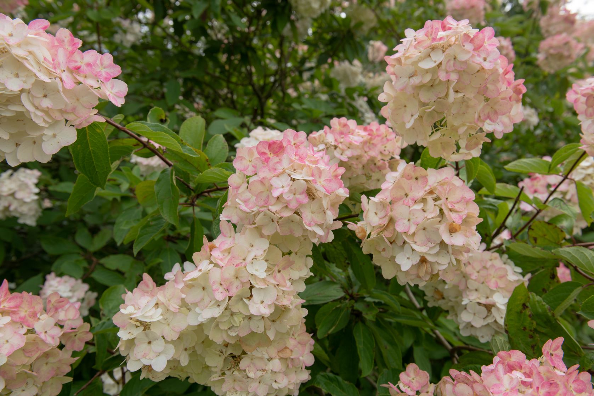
> What's the camera's distance to the green leaf at (x=521, y=323) (cm)? Use a full sentence.
The green leaf at (x=521, y=323) is at a depth of 46.2 cm.
